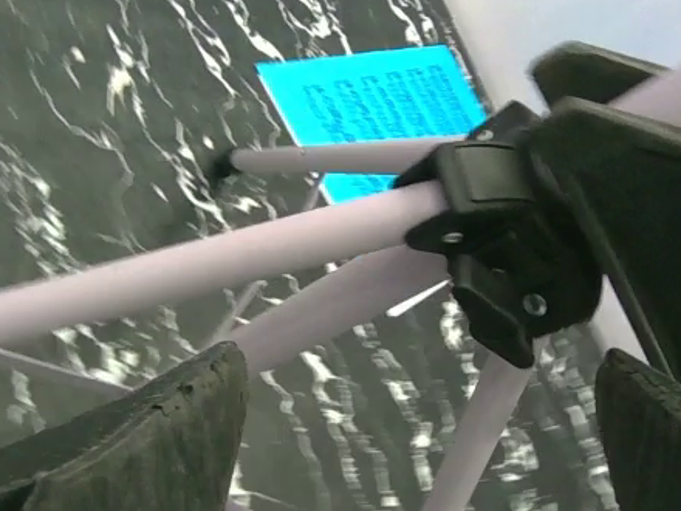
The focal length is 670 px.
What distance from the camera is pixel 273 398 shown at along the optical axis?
16.28 inches

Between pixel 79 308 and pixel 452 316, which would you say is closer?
pixel 79 308

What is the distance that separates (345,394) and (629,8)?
532 millimetres

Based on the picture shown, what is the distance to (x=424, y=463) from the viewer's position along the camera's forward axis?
47.0 cm

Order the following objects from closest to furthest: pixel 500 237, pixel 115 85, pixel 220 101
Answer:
1. pixel 500 237
2. pixel 115 85
3. pixel 220 101

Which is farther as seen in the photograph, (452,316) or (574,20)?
(574,20)

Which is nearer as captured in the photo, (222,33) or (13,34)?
(13,34)

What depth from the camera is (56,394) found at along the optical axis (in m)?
0.338

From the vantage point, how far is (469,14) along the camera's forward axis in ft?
2.682

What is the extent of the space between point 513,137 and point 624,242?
0.035m

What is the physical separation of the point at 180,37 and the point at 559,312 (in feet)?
1.329

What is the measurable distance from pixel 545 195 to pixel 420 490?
36.1 centimetres

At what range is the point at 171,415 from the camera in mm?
110

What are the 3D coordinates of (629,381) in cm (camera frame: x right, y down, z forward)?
(5.4, 2.4, 11.9)

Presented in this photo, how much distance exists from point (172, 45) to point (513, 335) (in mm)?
400

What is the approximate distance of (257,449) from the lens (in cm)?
39.3

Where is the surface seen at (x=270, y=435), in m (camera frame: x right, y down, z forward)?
(-0.040, 0.107, 0.402)

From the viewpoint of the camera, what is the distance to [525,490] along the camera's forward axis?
529mm

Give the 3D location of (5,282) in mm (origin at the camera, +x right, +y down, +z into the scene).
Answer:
(-160, 14, 346)

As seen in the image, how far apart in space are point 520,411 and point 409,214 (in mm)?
469

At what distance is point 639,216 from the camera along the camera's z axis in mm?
135

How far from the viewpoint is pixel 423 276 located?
0.581 ft

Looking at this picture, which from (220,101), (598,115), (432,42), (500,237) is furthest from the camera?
(432,42)
